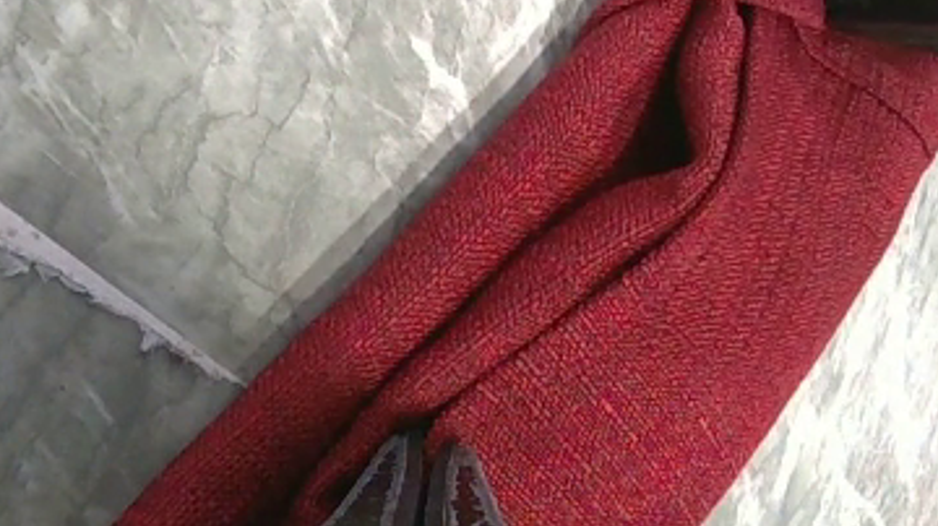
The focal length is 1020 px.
Looking down from my wrist, is the red cloth near (x=613, y=300) off to my left?
no
Teleop check — nudging the hand 0.011 m forward, would it still be short of the red cloth near (x=613, y=300)?
yes
